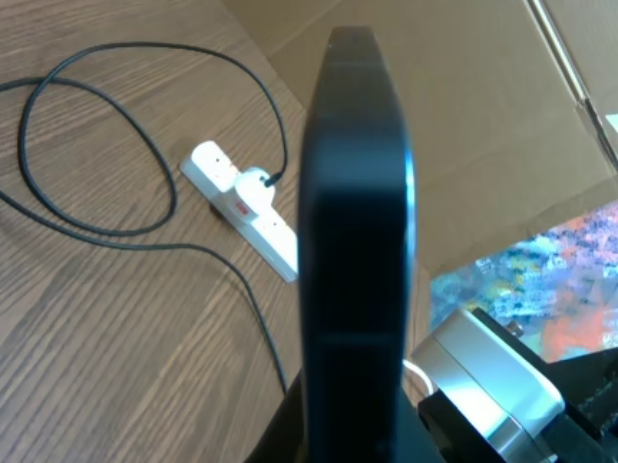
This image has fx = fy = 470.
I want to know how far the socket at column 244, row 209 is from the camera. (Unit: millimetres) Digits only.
552
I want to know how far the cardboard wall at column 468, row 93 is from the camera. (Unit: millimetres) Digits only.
817
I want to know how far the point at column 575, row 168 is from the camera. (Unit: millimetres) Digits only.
839
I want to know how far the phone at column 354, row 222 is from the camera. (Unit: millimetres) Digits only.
45
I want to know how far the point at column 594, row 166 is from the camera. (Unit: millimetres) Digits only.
829
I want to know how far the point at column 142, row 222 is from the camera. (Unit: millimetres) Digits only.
482
